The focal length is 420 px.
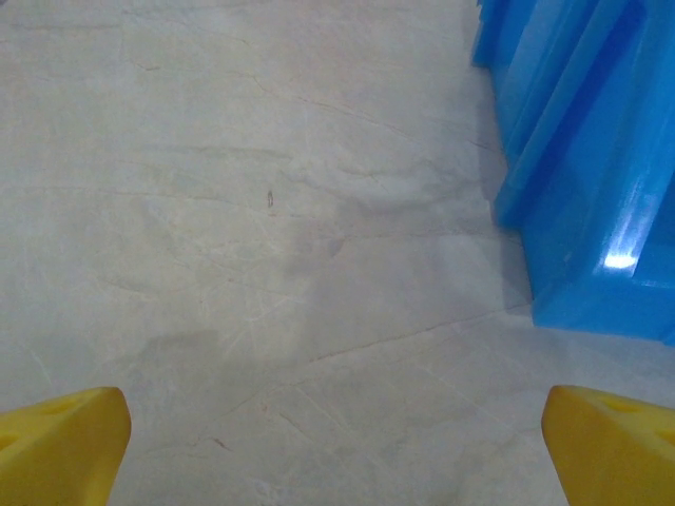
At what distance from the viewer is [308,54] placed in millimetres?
270

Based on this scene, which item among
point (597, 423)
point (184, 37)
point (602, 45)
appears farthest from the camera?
point (184, 37)

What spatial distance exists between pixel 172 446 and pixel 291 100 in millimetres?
188

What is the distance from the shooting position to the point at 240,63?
0.857 feet

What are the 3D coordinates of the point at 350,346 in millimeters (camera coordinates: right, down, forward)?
(7, 34, 154)

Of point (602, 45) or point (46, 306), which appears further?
point (46, 306)

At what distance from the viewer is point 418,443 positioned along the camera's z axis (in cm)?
13.5

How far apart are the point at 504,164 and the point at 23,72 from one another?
0.941ft

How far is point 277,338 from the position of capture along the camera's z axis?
0.155 m

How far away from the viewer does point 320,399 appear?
5.63 inches

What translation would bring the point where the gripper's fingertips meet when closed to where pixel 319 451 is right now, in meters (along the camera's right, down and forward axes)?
(-0.005, 0.029, 0.040)

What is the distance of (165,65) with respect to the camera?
258 mm

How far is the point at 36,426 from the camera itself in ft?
0.235

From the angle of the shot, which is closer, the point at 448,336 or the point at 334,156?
the point at 448,336

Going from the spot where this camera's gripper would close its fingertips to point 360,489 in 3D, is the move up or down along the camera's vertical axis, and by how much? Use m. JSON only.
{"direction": "down", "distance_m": 0.038}

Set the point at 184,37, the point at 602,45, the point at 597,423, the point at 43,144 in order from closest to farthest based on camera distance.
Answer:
the point at 597,423, the point at 602,45, the point at 43,144, the point at 184,37

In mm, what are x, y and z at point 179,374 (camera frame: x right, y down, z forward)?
(-54, 43, 146)

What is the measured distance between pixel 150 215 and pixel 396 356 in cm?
12.5

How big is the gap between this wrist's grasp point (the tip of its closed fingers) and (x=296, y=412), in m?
0.052

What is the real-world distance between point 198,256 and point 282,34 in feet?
0.621

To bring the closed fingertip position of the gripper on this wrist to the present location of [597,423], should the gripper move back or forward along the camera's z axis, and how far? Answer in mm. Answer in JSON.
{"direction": "back", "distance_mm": 18}

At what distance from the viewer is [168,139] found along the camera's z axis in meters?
0.218

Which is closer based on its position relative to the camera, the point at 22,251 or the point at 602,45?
the point at 602,45

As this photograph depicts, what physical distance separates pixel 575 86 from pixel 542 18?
0.070 meters

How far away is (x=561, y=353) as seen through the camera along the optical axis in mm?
155

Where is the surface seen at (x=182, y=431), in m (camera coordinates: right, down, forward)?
(-0.049, 0.058, 0.135)

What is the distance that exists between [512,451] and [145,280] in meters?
0.149
